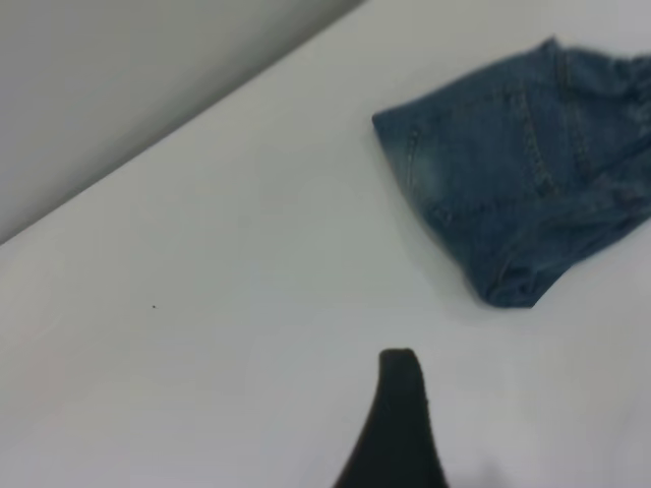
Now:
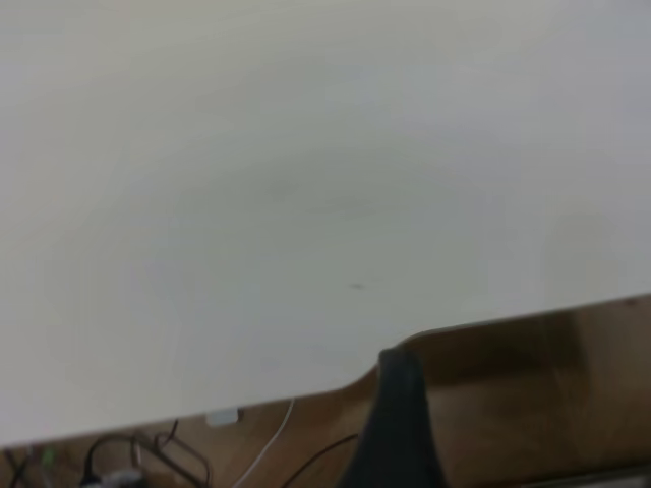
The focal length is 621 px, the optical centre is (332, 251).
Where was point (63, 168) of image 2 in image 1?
out of view
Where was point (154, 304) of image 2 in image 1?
out of view
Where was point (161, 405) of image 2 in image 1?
out of view
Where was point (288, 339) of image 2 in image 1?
out of view
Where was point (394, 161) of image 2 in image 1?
out of view
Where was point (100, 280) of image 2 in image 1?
out of view
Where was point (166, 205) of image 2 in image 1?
out of view
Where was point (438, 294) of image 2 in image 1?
out of view
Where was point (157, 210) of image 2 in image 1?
out of view
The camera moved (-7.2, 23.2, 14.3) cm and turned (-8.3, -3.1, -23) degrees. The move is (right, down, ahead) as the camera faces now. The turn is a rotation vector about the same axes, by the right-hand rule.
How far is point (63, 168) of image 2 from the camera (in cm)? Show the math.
Match in image 1: out of view, so can't triangulate
Depth: about 37.6 cm
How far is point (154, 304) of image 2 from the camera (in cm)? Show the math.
Match in image 1: out of view, so can't triangulate
Depth: about 36.4 cm
